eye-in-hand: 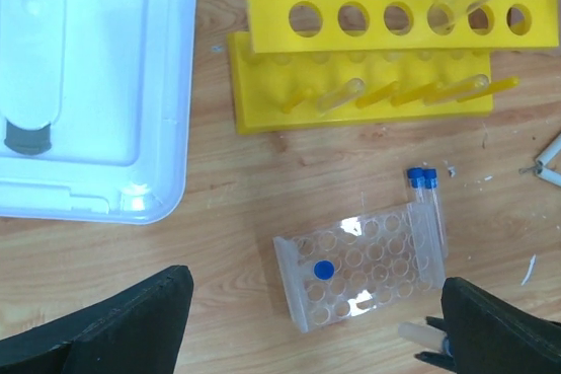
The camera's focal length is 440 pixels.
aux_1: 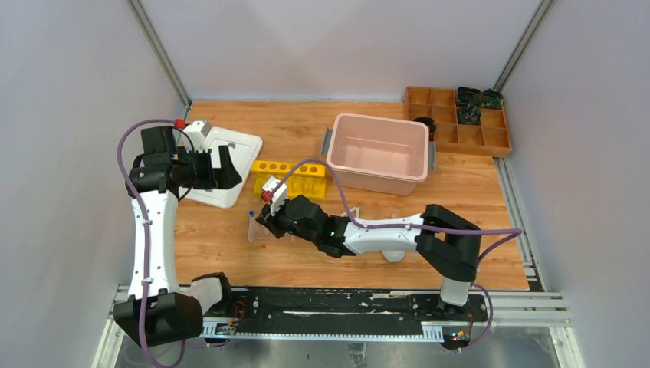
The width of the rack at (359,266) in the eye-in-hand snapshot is 8.2 cm.
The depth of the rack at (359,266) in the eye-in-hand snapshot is 37.8 cm.
